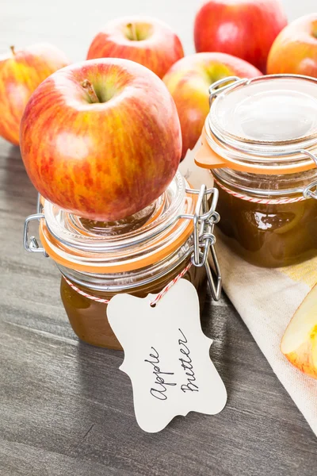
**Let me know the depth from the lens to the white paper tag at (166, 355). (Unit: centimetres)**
About 43.8 cm

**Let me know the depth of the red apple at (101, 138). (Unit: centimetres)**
About 40.5 cm

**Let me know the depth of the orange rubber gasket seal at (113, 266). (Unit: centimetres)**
About 42.5 cm

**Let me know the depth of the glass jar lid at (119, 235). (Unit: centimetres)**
About 43.9 cm

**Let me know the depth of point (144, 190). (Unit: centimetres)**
About 42.6 cm

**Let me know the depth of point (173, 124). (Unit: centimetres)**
About 42.8 cm

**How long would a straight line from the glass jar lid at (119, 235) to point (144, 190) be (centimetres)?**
About 2.9 cm

